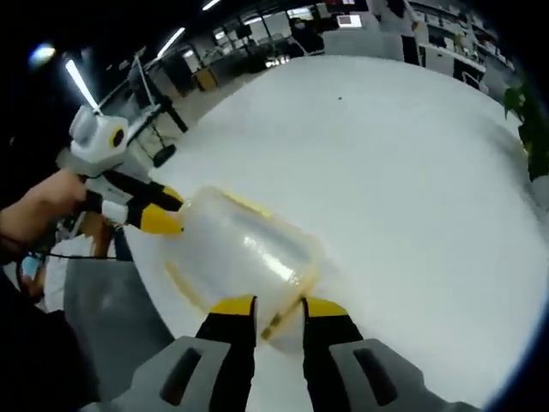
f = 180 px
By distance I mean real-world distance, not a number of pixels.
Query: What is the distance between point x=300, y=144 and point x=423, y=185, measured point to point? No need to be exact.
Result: 22 cm
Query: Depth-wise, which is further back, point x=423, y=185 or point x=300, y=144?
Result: point x=300, y=144
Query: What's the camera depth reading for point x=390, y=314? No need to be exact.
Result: 14 cm
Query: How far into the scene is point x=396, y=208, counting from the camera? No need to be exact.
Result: 20 cm
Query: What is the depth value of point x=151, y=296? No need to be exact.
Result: 24 cm
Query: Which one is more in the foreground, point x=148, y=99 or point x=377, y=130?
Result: point x=377, y=130
